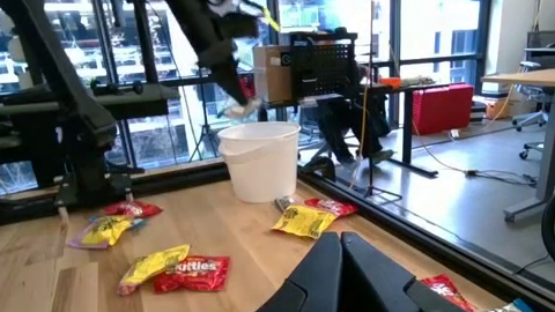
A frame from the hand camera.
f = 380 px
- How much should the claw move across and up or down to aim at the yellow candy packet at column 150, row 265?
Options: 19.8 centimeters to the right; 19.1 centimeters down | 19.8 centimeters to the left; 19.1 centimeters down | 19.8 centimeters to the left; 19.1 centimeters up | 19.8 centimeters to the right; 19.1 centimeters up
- 19.8 centimeters to the left; 19.1 centimeters down
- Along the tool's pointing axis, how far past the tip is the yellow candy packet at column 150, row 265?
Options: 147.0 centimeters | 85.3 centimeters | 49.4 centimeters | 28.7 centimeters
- 28.7 centimeters
